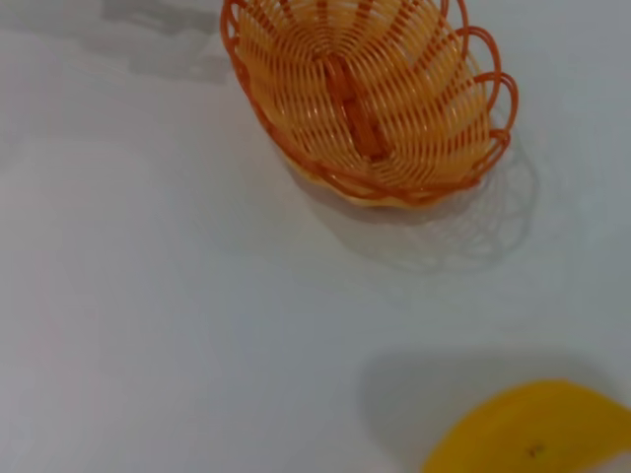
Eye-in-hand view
i need the depth for the spot at [61, 53]
(in centimetres) Round it.
Answer:
about 34 cm
State how much farther from the camera the spot at [299, 137] is than the spot at [581, 341]. (in centimetres) Round it.
Answer:
about 4 cm
How far from the camera would you say the spot at [6, 422] is? (in centimetres) Round it.
Answer:
about 23 cm
Along the viewing direction, how far away is the spot at [471, 382]? (in centimetres) Round it.
Answer:
about 24 cm
What's the range from the camera to the spot at [169, 422]? (in centimetres) Round it.
Answer:
about 23 cm
How far are the spot at [61, 53] and the spot at [6, 422] from each other? (in centimetres) Round it.
Answer:
about 21 cm
Kindly provide the distance between the spot at [169, 422] and the spot at [471, 382]. (in centimetres) Round it.
Answer:
about 12 cm
In this photo, does the spot at [280, 425] lie less than 60 cm from the point the shot was taken from?
Answer:
yes
